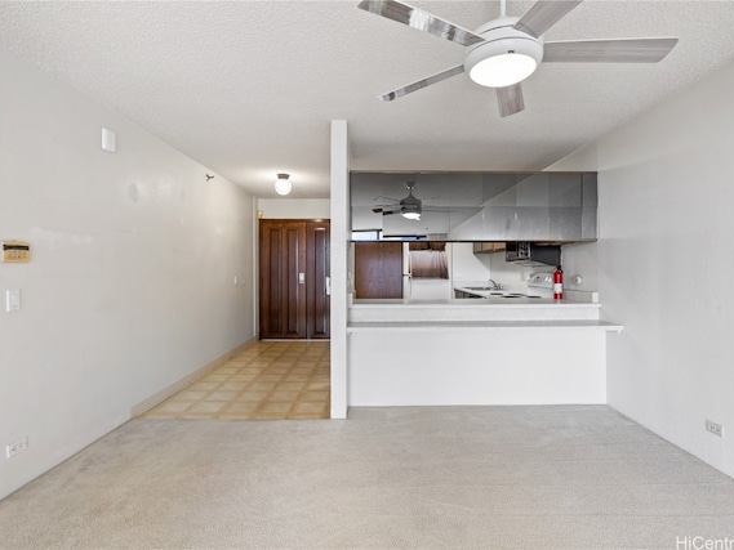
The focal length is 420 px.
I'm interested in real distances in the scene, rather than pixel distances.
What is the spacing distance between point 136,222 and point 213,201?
5.85ft

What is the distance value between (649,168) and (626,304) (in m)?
1.11

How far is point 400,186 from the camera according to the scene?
3.98 metres

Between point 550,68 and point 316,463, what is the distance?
2859 mm

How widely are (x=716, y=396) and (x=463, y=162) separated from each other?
3.23 meters

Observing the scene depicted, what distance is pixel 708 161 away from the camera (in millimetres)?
2639

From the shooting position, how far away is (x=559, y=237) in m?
3.97

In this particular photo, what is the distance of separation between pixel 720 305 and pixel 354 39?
8.75 ft

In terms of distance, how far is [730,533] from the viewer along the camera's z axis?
194cm

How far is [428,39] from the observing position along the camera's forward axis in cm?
222

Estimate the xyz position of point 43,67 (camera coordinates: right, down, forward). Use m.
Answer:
(-1.92, -1.23, 2.51)

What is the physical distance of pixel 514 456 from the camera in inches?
108

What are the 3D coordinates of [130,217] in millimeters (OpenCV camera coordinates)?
(-1924, -473, 3441)

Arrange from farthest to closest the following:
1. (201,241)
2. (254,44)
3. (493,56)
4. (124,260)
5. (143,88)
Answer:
1. (201,241)
2. (124,260)
3. (143,88)
4. (254,44)
5. (493,56)

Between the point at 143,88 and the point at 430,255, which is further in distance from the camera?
the point at 430,255

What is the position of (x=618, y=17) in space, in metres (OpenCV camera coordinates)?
(1.21, -1.24, 2.02)

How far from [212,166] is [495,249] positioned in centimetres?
409

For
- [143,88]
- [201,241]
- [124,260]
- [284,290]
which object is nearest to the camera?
[143,88]

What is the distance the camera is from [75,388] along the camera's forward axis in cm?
279

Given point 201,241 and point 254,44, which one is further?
point 201,241

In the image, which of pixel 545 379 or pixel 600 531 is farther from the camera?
pixel 545 379

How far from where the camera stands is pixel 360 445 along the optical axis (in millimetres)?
2938

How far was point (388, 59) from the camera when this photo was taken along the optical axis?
242 centimetres
